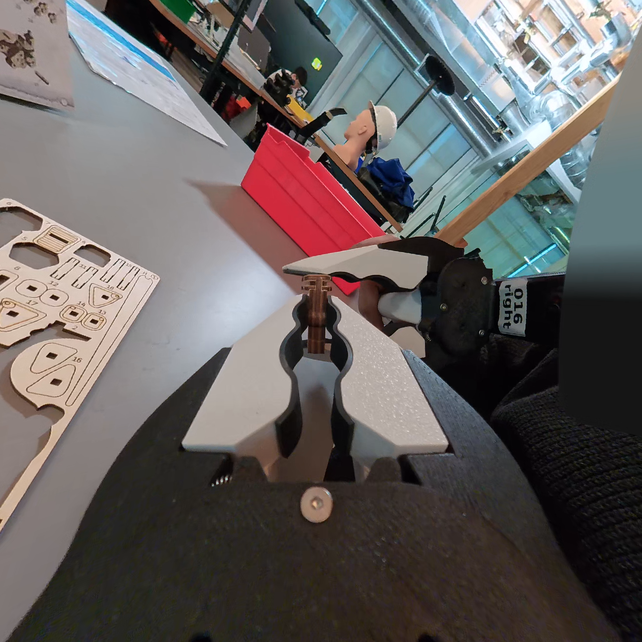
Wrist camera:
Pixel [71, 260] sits 16.7 cm from the camera.
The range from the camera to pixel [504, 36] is 326.8 cm.
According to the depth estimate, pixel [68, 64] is 23.8 cm from the camera.
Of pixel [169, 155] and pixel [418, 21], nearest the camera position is pixel [169, 155].
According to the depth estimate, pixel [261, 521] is 4.8 cm from the camera.
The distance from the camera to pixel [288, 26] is 471.9 cm.
